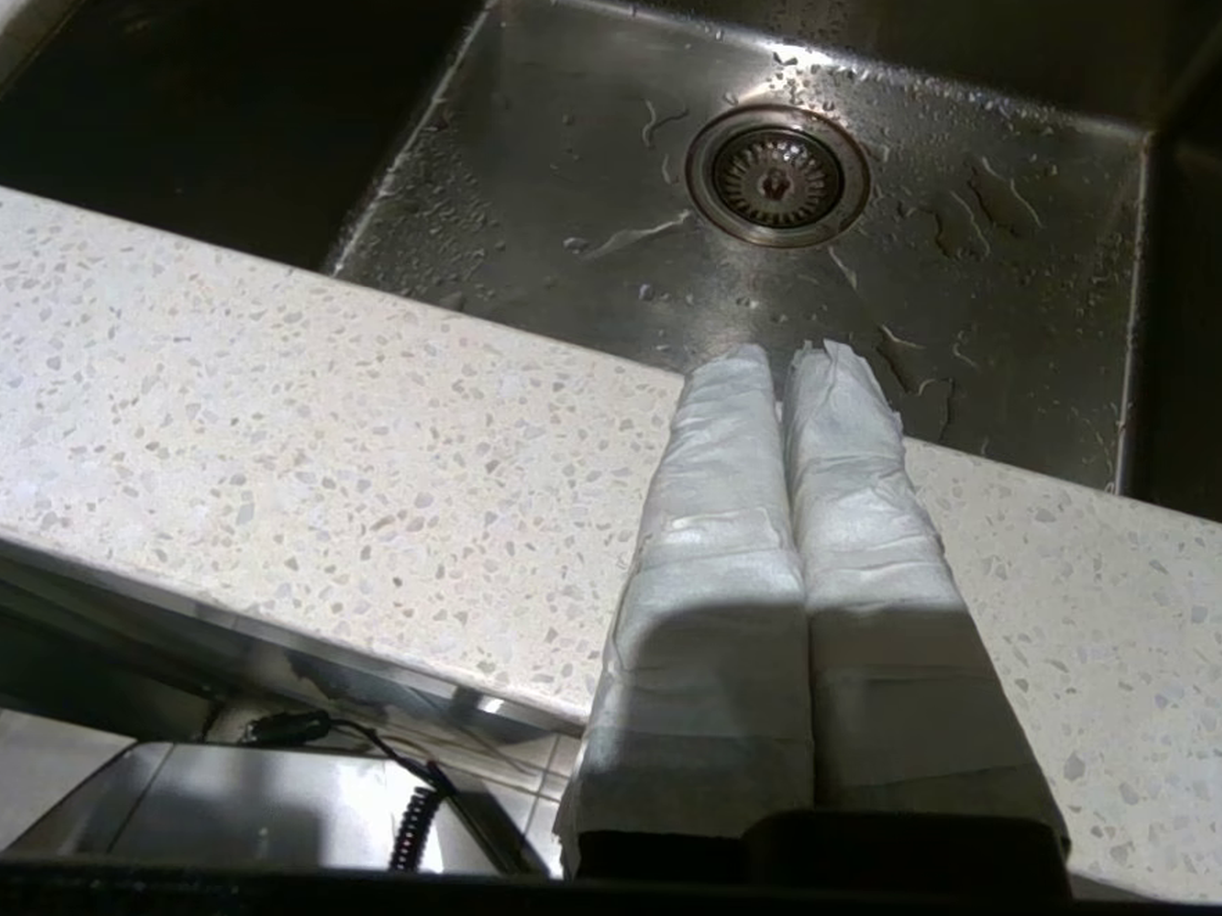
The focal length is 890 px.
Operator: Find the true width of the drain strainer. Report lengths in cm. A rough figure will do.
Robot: From the image, the width of the drain strainer is estimated at 12 centimetres.
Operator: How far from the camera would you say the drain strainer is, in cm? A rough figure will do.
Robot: By my estimate, the drain strainer is 59 centimetres from the camera.
